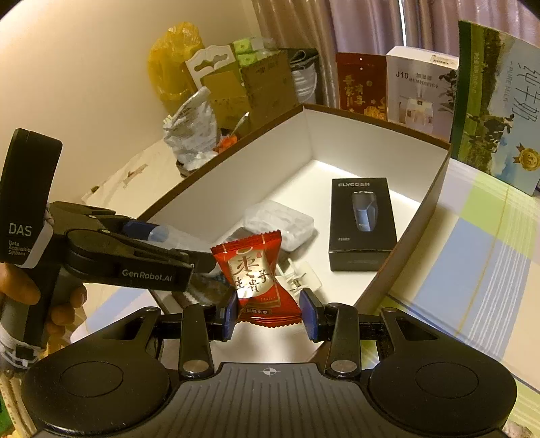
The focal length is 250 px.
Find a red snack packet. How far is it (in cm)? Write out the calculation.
Pixel: (258, 273)
Edge pixels: (245, 238), (268, 327)
Span in the image = √((268 - 245)² + (327 - 238)²) = 92 px
True span ≈ 5.3 cm
Distance from the camera = focal length × true span / span in the image = 250 × 5.3 / 92 = 14.4 cm
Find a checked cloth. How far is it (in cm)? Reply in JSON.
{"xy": [479, 269], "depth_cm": 23.8}
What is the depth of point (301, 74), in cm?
117.3
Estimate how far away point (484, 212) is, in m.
0.284
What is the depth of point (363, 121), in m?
0.311
